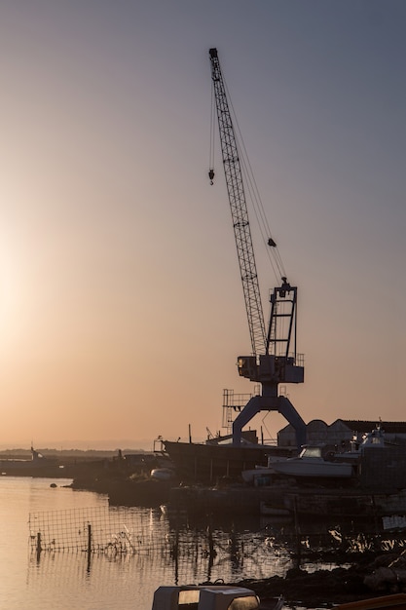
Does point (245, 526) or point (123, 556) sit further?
point (245, 526)

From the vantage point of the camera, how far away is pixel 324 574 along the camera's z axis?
38188 millimetres

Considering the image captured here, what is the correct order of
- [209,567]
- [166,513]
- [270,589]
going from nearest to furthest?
1. [270,589]
2. [209,567]
3. [166,513]

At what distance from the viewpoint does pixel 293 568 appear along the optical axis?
4297cm

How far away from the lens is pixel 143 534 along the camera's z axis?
6075cm

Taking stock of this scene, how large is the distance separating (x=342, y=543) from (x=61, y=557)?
50.1 feet

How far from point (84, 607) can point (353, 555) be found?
45.8ft

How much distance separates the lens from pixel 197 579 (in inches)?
1679

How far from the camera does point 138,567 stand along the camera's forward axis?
4706cm

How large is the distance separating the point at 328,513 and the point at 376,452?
29.6 feet

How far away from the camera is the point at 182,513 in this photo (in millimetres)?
73438

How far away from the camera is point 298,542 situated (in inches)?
1859

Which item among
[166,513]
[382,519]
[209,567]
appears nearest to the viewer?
[209,567]

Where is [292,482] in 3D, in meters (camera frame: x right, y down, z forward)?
(7.11, 14.10, 73.31)

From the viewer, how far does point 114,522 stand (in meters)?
71.7

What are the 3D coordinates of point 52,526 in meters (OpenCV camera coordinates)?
(-11.64, 17.08, 71.25)

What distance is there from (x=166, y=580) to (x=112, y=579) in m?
2.73

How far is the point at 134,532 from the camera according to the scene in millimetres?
63094

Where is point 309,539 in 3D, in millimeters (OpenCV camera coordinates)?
(6157, 13585, 53594)

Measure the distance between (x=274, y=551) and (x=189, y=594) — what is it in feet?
80.0

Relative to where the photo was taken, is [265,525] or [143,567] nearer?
[143,567]

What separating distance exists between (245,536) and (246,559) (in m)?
9.99

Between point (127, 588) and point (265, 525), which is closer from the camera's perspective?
point (127, 588)
